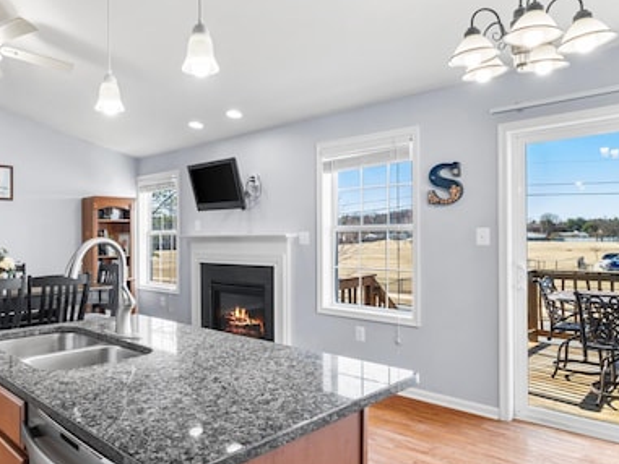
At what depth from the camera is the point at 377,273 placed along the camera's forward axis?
4.09 m

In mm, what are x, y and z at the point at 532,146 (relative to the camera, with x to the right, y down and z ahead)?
(1401, -550, 3438)

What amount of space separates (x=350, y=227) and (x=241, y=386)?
310cm

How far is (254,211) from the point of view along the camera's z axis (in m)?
4.83

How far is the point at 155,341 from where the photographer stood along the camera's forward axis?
1701 mm

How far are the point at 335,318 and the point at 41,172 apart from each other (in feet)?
11.9

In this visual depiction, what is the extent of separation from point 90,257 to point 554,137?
4.37m

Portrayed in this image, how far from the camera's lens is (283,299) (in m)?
4.47

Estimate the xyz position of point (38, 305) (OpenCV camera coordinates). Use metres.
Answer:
(-1.78, 0.49, 2.98)

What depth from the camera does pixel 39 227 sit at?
510 centimetres

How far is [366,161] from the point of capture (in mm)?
4111

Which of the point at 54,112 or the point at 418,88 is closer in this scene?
the point at 418,88

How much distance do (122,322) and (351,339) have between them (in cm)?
258

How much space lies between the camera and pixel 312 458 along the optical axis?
3.58 ft

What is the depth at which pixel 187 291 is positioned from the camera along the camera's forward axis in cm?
546

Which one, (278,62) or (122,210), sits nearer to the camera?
(278,62)

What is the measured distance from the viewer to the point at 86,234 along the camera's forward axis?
542 centimetres

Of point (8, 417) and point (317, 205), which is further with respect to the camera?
point (317, 205)

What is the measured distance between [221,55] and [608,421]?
333 cm

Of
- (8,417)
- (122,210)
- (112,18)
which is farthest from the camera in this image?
(122,210)

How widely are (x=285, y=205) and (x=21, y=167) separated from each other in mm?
2954

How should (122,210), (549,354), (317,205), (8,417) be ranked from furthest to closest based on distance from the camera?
(122,210), (317,205), (549,354), (8,417)

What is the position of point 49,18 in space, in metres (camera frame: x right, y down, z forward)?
(-1.70, -1.40, 2.99)
